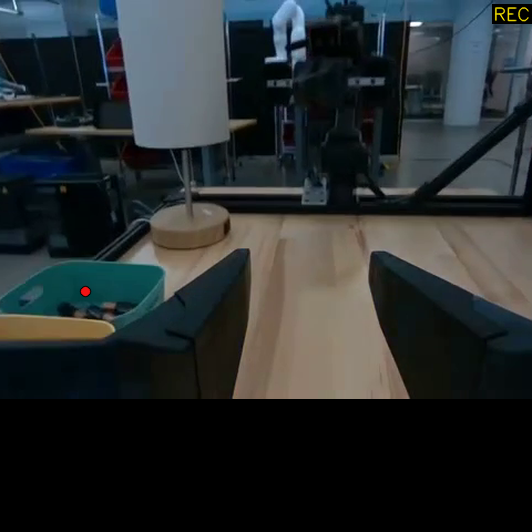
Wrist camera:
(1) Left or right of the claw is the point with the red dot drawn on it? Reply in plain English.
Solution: To grasp the point with the red dot drawn on it, the jaws have to slide left.
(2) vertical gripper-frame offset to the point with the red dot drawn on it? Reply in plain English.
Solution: According to the wrist camera, the point with the red dot drawn on it sits relative to the claw's center line at 19.6 cm down.
